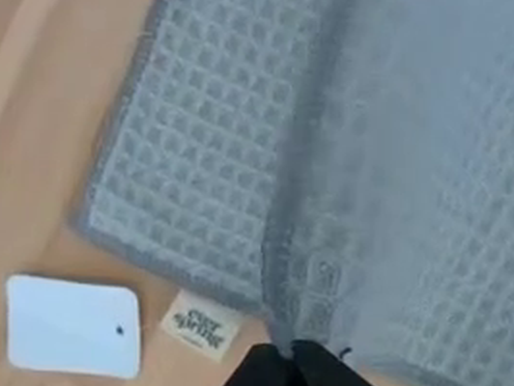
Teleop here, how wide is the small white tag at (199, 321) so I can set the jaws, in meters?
0.017 meters
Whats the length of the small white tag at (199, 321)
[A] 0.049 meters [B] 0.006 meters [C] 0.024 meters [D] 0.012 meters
[C] 0.024 meters
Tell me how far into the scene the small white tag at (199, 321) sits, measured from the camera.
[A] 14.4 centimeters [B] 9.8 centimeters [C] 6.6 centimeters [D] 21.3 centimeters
[D] 21.3 centimeters
